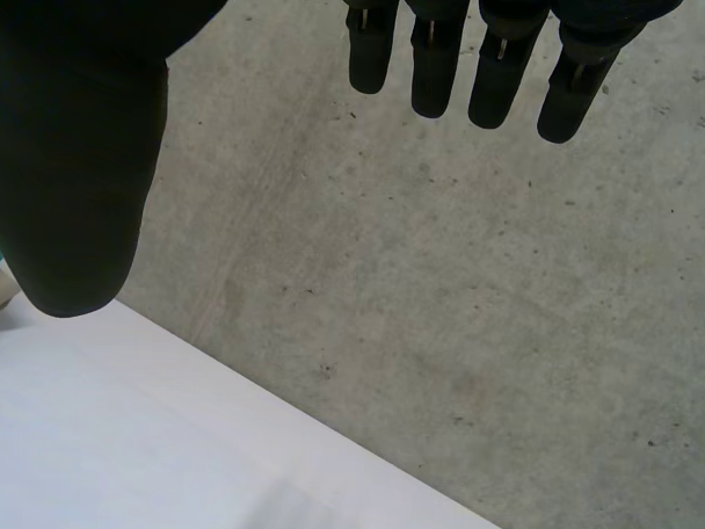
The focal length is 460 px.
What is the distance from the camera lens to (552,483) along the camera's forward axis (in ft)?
2.064

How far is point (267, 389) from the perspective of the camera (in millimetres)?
702

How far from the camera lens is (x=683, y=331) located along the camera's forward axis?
58.9 centimetres

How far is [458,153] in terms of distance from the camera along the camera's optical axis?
24.90 inches

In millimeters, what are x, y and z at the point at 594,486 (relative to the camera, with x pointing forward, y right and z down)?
(619, 331, 304)

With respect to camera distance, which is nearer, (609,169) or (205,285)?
(609,169)

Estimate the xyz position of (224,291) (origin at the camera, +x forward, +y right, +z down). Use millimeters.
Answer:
(709, -199, 42)

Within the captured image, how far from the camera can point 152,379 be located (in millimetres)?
570

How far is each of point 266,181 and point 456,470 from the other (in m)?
0.506

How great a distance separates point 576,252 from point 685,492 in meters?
0.347

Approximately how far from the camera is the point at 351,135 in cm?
66.0

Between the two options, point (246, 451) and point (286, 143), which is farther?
point (286, 143)

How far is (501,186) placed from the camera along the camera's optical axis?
624mm

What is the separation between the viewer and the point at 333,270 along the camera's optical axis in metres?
0.674

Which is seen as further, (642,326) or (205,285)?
(205,285)

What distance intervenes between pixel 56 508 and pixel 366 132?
54.6cm

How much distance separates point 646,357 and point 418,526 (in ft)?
1.209

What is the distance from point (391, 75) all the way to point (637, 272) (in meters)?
0.424

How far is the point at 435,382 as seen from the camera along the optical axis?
65.3 cm

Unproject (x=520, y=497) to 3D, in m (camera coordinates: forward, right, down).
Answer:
(0.638, 0.236, 0.328)

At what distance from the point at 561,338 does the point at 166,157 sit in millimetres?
644
